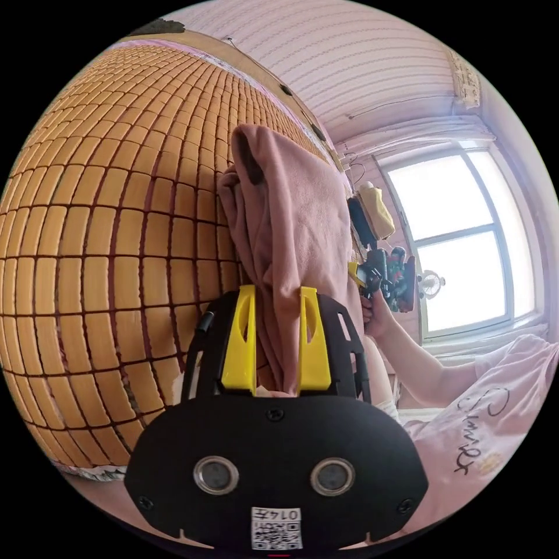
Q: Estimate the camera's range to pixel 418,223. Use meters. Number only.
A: 1.241
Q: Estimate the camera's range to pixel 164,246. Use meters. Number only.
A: 0.104
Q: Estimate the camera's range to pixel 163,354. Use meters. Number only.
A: 0.090
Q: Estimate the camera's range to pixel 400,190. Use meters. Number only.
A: 1.288
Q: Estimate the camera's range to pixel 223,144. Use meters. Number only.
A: 0.169
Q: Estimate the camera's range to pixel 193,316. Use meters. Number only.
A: 0.113
